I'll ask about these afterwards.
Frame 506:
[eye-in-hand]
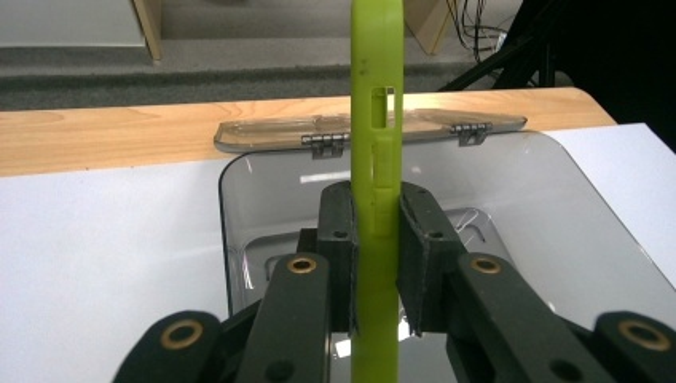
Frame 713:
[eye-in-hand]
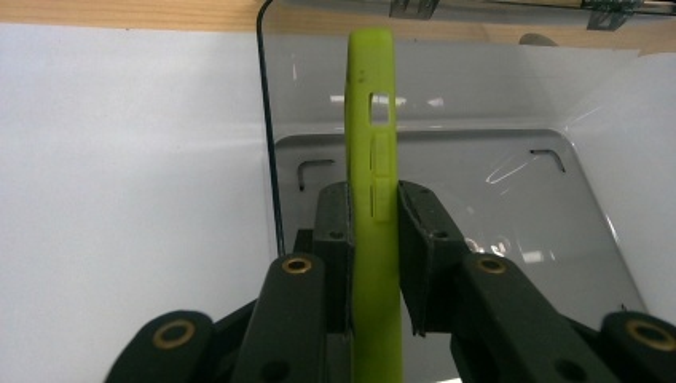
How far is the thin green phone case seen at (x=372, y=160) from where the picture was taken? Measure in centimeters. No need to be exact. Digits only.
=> 10
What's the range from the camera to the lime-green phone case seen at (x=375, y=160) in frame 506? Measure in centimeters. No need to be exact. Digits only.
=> 10
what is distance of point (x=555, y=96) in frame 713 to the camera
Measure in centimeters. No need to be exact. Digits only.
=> 23
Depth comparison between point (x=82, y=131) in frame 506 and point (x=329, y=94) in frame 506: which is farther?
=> point (x=329, y=94) in frame 506
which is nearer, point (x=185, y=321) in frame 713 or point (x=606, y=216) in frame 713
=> point (x=185, y=321) in frame 713
